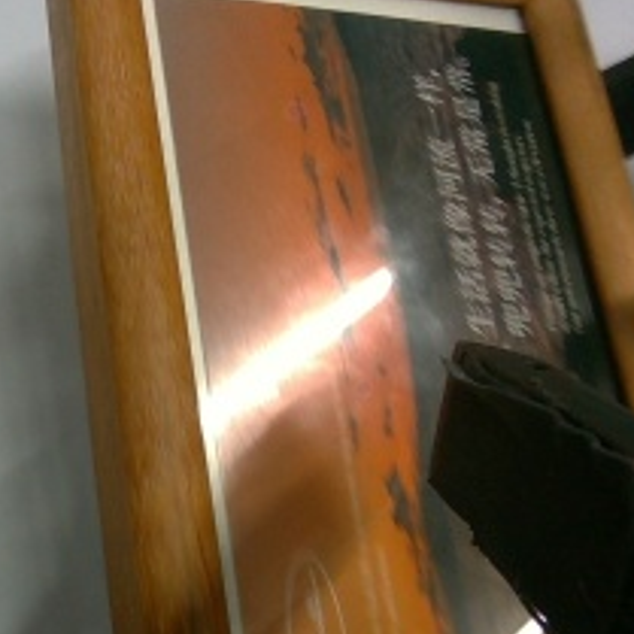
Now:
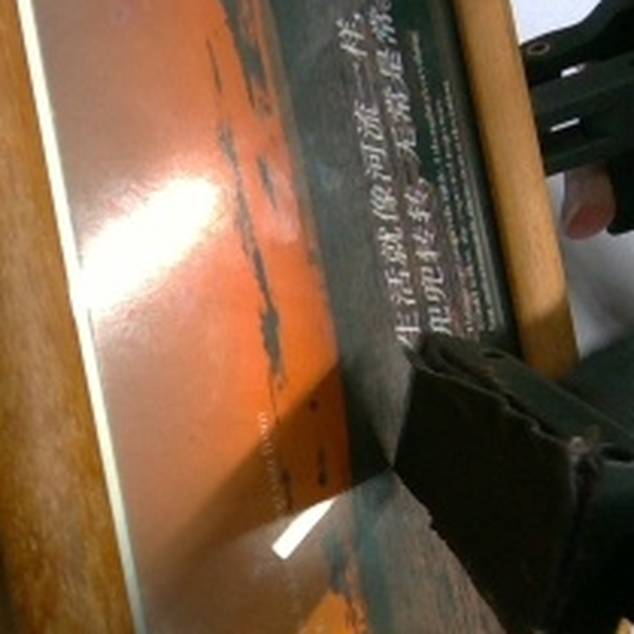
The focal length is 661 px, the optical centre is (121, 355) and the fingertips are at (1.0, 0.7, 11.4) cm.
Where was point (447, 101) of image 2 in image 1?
[528, 137]
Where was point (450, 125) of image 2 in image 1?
[531, 156]
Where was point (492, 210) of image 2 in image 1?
[579, 229]
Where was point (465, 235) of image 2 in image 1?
[548, 248]
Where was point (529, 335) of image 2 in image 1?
[618, 334]
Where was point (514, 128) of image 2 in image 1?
[598, 155]
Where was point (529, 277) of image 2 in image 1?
[617, 285]
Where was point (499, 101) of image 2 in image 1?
[582, 134]
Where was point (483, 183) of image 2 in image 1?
[569, 206]
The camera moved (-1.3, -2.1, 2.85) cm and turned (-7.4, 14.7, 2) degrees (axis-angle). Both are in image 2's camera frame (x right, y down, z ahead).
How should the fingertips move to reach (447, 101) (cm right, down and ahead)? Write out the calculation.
In image 1: (528, 137)
Lens distortion: small
Corrected for the turn = (528, 137) rotated by (7.4, -14.7, -2) degrees = (327, 58)
Shift in x = 327 - 447 = -120 px
Pixels from centre = 327 - 121 = 206 px
Depth = (focal length * move right - pixels from centre * move ahead) / shift = (661 * (-1.3) - 206 * 2.85) / (-120) = (-859.3 - 587.1) / (-120) = -1446.4 / (-120) = 12.1 cm
Right of the camera = (x - centre x) * depth / focal length = (447 - 121) * 12.1 / 661 = 6.0 cm
Down from the camera = (y - centre y) * depth / focal length = (101 - 355) * 12.1 / 661 = -4.6 cm
From the fingertips = (right, down, depth) - fingertips = (6.0, -4.6, 12.1) - (1.0, 0.7, 11.4) = (5.0, -5.3, 0.7) cm
Would closing now pinch that exact spot? no
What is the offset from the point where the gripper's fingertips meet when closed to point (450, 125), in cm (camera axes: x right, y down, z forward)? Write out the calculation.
In image 1: (531, 156)
Lens distortion: small
Corrected for the turn = (531, 156) rotated by (7.4, -14.7, -2) degrees = (329, 77)
Shift in x = 329 - 450 = -121 px
Pixels from centre = 329 - 121 = 208 px
Depth = (focal length * move right - pixels from centre * move ahead) / shift = (661 * (-1.3) - 208 * 2.85) / (-121) = (-859.3 - 592.8) / (-121) = -1452.1 / (-121) = 12.0 cm
Right of the camera = (x - centre x) * depth / focal length = (450 - 121) * 12.0 / 661 = 6.0 cm
Down from the camera = (y - centre y) * depth / focal length = (125 - 355) * 12.0 / 661 = -4.2 cm
From the fingertips = (right, down, depth) - fingertips = (6.0, -4.2, 12.0) - (1.0, 0.7, 11.4) = (5.0, -4.9, 0.6) cm
Would closing now pinch that exact spot? no
